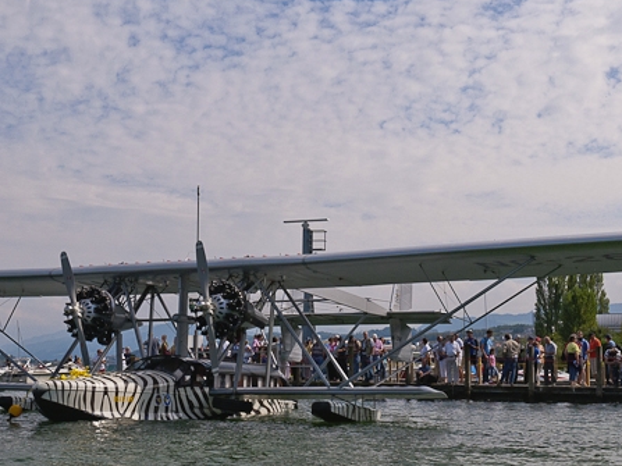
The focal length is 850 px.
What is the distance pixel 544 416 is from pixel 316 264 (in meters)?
7.08

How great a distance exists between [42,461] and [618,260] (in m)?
11.1

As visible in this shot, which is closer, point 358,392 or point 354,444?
point 354,444

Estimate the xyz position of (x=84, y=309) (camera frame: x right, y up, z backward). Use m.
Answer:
(-4.88, -1.65, -18.13)

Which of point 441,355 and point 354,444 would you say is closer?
point 354,444

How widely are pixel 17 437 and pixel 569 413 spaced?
44.3ft

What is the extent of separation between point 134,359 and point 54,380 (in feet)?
14.3

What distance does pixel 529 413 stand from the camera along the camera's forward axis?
21234mm

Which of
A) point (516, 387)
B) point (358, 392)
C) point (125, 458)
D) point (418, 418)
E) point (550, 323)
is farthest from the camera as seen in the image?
point (550, 323)

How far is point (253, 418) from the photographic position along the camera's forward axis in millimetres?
18617

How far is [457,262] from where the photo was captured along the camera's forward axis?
17.1m

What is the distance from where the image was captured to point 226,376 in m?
18.0

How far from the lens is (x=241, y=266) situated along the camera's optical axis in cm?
1802

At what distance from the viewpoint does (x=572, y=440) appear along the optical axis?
14.7 meters

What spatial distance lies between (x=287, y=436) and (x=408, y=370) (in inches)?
639

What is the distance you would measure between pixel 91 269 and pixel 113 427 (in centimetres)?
506

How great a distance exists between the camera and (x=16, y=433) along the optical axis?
14420 millimetres

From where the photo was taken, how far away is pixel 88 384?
604 inches

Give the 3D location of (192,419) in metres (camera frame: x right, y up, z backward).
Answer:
(-2.42, -3.82, -17.30)

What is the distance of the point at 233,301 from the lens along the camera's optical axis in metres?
17.3

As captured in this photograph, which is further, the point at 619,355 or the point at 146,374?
the point at 619,355

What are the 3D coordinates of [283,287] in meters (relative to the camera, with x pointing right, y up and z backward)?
(-0.63, -1.23, -19.15)

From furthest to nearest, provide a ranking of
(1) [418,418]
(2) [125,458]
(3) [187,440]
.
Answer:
(1) [418,418], (3) [187,440], (2) [125,458]
